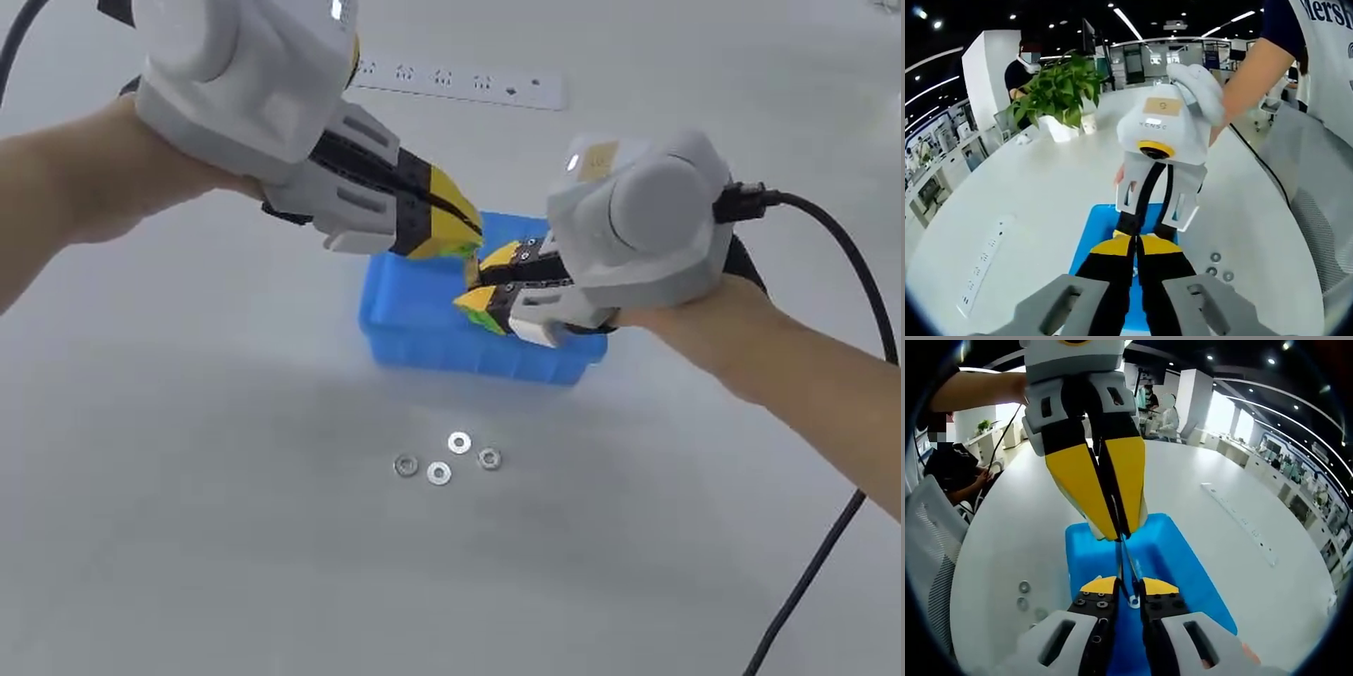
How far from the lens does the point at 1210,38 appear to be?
384.1cm

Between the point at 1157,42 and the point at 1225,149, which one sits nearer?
the point at 1225,149

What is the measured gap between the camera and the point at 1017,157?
599 millimetres

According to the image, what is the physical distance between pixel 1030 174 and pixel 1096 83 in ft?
1.236

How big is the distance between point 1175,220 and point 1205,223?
4.92 inches

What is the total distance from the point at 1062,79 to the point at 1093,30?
60.83 inches

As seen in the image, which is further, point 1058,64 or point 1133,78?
point 1133,78

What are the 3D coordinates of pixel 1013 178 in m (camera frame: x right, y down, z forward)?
(-0.382, 0.038, 0.458)

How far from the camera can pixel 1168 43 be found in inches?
169.96

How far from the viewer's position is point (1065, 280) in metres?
0.053

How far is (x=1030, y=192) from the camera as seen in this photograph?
381 mm

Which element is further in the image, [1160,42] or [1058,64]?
[1160,42]

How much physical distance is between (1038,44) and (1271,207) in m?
1.772

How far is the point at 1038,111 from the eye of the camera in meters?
0.481

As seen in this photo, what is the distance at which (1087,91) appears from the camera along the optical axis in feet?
1.738

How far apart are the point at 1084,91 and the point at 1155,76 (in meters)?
5.489

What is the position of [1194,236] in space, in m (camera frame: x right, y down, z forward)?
(0.098, 0.104, 0.224)

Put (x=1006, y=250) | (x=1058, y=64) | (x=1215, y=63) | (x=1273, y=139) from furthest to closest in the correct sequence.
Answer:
(x=1215, y=63)
(x=1058, y=64)
(x=1273, y=139)
(x=1006, y=250)

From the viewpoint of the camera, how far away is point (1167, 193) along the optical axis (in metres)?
0.157

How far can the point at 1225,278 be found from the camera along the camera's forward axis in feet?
0.510

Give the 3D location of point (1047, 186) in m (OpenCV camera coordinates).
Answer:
(-0.210, 0.049, 0.395)

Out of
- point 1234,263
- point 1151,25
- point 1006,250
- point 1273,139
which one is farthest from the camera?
point 1151,25

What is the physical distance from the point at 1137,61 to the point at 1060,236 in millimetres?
5985
